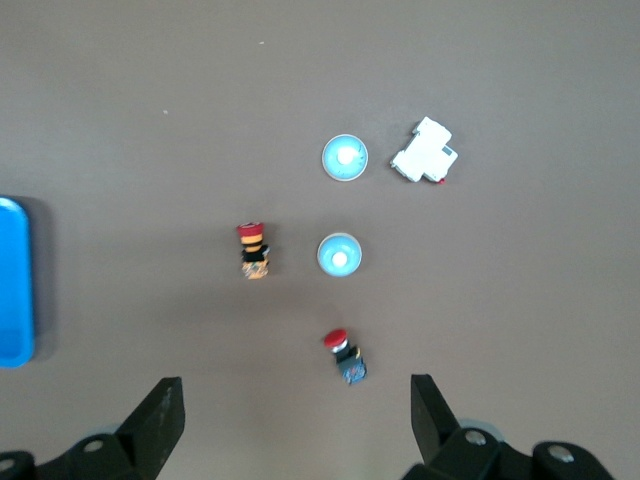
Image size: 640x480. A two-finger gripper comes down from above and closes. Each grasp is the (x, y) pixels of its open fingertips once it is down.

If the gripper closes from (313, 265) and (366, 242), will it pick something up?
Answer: Yes

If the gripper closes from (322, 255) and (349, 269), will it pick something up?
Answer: No

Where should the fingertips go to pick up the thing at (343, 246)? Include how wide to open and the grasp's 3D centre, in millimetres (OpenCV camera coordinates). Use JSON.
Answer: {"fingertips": [[313, 254], [366, 252]], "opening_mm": 78, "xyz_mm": [26, 17, 565]}

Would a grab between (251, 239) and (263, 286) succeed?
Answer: No

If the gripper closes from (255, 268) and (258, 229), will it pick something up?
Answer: No

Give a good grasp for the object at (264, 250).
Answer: [[237, 251], [275, 247]]

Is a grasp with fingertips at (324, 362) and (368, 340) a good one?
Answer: Yes

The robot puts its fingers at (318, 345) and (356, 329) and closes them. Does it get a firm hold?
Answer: Yes

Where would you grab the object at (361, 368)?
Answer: [[330, 361], [364, 345]]

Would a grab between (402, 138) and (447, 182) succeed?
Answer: Yes

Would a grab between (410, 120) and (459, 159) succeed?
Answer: Yes

